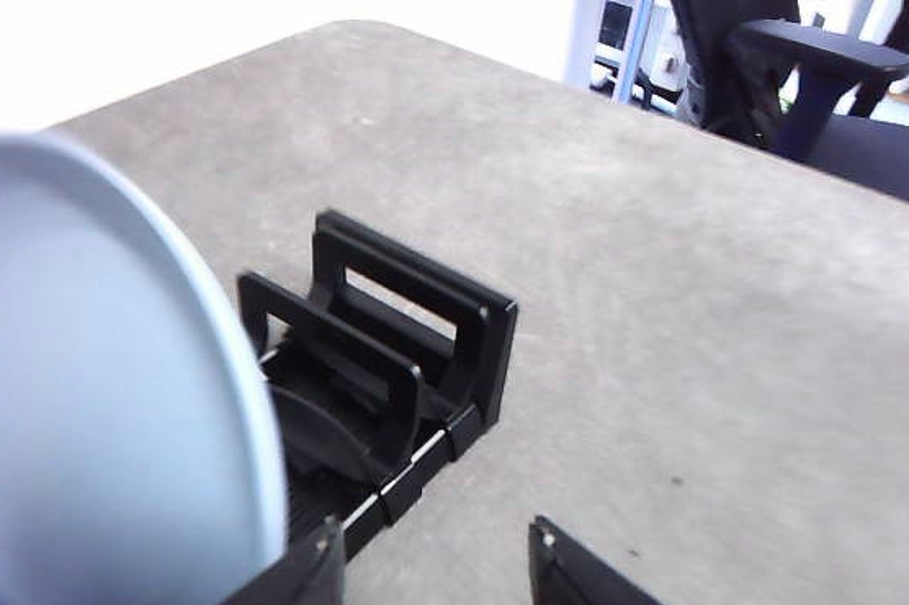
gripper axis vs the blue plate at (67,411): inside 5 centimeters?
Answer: no
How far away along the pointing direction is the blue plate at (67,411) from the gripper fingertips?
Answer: 10.4 centimeters
